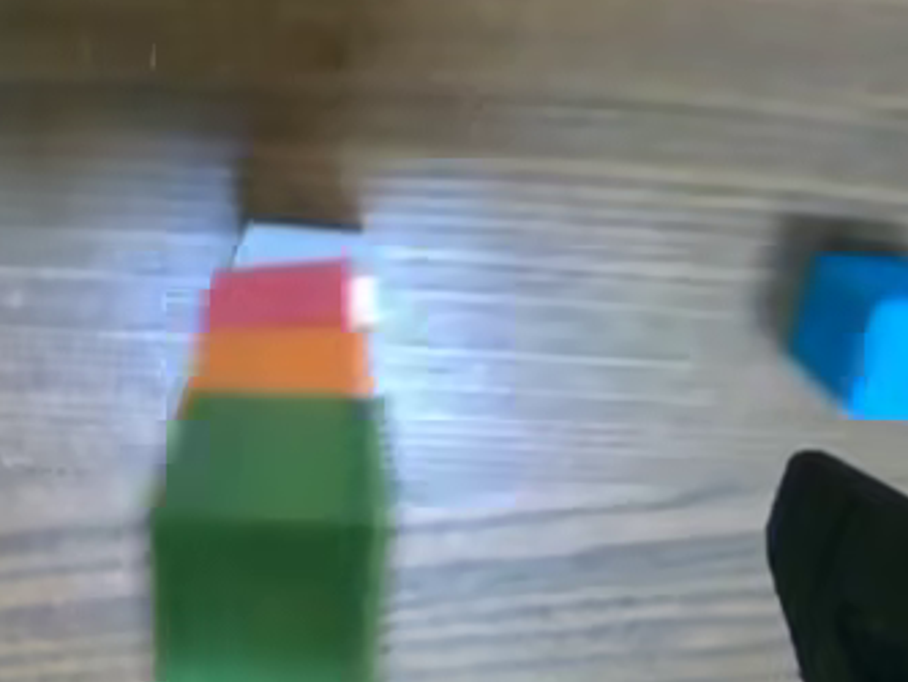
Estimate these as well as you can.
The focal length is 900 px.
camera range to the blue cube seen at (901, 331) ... 17.1cm.
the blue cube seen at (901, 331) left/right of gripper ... Right.
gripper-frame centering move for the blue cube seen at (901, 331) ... Right: 10.7cm and down: 2.6cm.
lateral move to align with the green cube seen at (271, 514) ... Left: 0.7cm.
